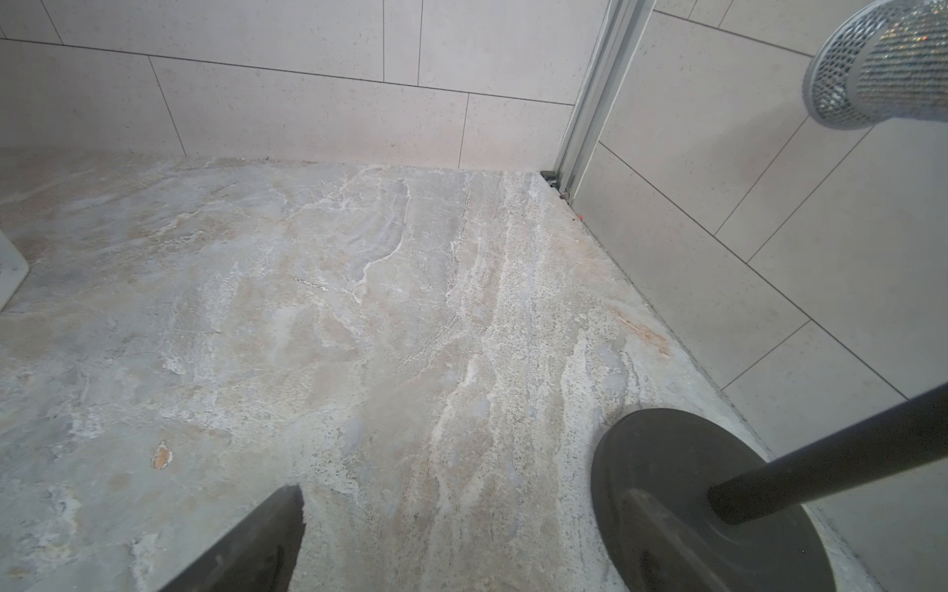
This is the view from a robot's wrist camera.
Operator: In which lateral direction, left or right, does the black stand @ (x=683, y=491) sit relative to the gripper?
Robot: Right
Operator: How much does the wrist need to advance for the fingertips to be even with the black stand @ (x=683, y=491), in metres? Round it.
Robot: 0.05 metres
